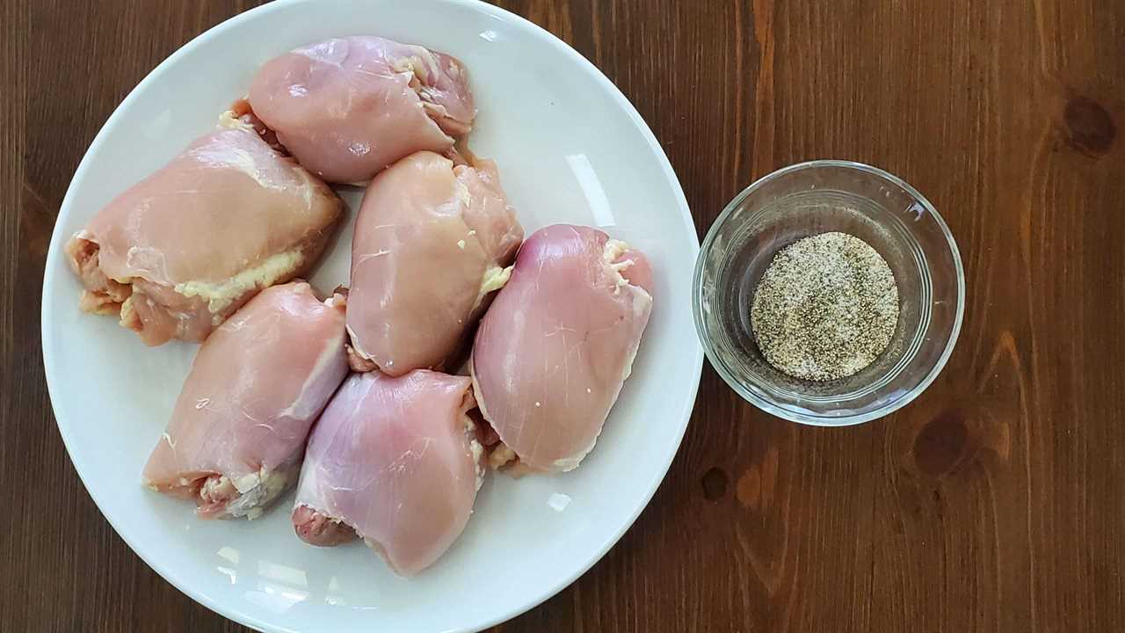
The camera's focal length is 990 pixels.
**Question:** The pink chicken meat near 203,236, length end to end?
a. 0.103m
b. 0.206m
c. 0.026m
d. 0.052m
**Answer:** a

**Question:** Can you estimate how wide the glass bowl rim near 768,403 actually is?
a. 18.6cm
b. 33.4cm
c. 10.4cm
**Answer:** c

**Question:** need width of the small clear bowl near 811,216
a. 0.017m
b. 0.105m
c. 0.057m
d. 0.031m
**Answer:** b

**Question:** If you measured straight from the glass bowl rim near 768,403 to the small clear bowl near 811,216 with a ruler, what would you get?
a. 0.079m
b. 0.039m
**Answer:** a

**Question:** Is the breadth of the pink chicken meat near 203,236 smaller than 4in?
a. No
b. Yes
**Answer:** b

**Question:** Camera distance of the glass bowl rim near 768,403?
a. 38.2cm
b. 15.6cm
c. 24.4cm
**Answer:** a

